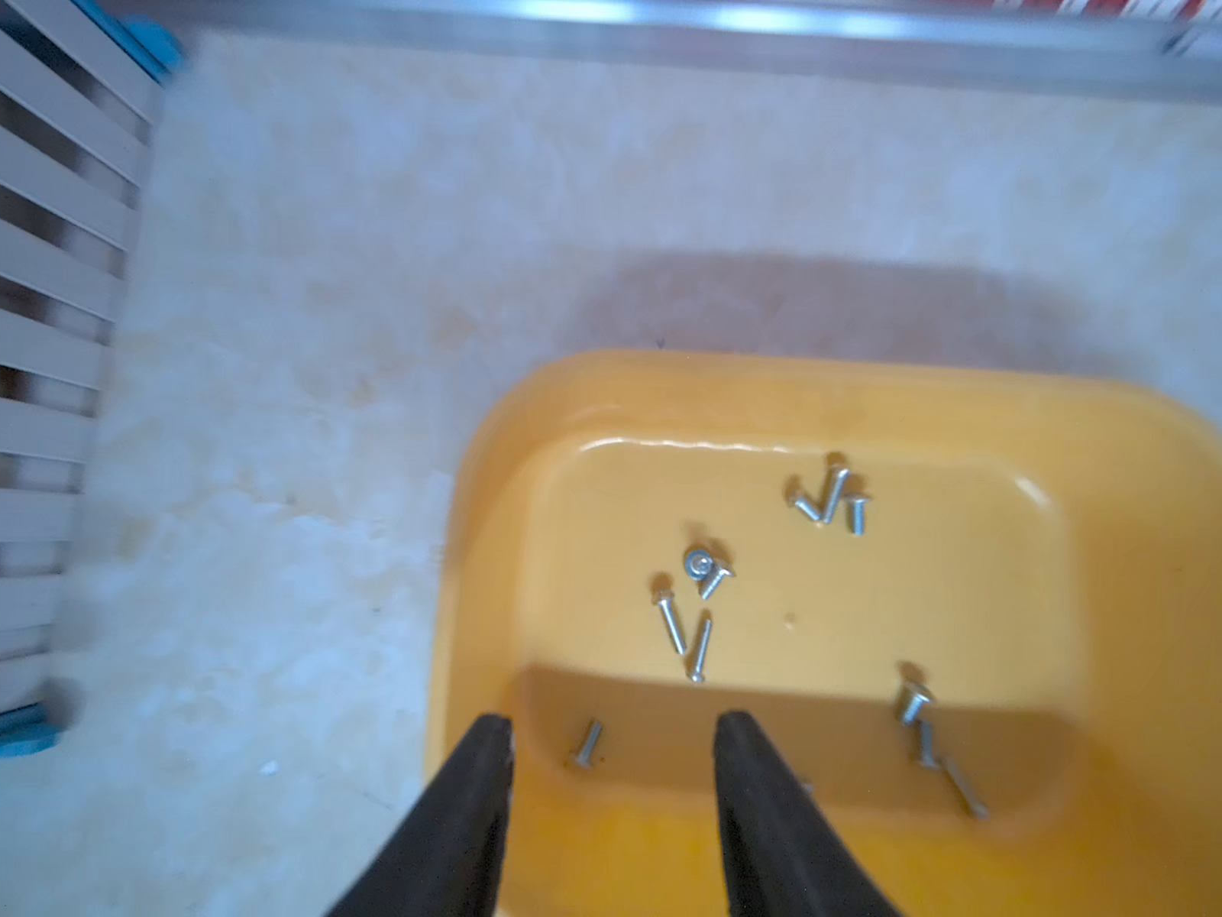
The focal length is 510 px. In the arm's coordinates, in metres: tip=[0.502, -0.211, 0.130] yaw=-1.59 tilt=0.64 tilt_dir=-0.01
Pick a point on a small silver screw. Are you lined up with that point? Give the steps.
Small silver screw: at (592, 733)
Where the gripper would land, going straight down: (607, 637)
Error right in the picture ~ -0.005 m
Error up in the picture ~ -0.034 m
Picture right, in the arm's axes = (cos(yaw), sin(yaw)) = (cos(-1.59), sin(-1.59)) = (-0.019, -1.000)
Picture up, in the arm's axes = (-sin(yaw), cos(yaw)) = (1.000, -0.019)
Move = error right * picture right + error up * picture up = -0.005 * (-0.019, -1.000) + (-0.034) * (1.000, -0.019) = (-0.034, 0.006) m
Goal = tip + move = (0.502, -0.211) + (-0.034, 0.006) = (0.468, -0.205) m
Distance to move = sqrt((-0.034)**2 + 0.006**2) = 0.035 m
Lined up (within 0.02 m)? 0.035 >= 0.02, so no
